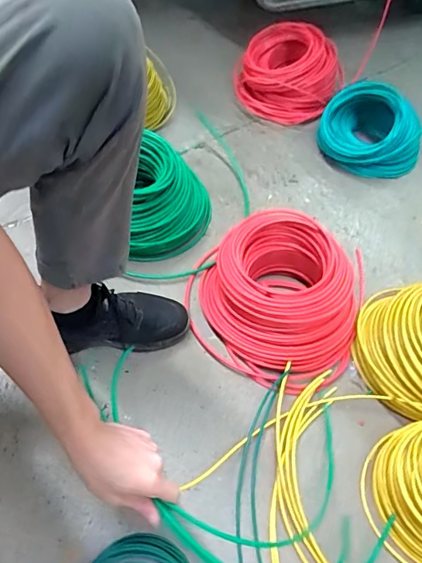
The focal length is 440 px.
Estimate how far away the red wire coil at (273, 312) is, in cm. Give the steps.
Opposite edges: (292, 210), (292, 394)
True size ≈ 31.8 cm
Size in pixels = 394 - 210 = 184 px
Distance from the camera = focal length * true size / size in pixels = 440 * 31.8 / 184 = 76.0 cm
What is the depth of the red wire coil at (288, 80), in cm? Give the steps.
Opposite edges: (233, 77), (343, 77)
True size ≈ 25.7 cm
Size in pixels = 343 - 233 = 110 px
Distance from the camera = focal length * true size / size in pixels = 440 * 25.7 / 110 = 102.8 cm
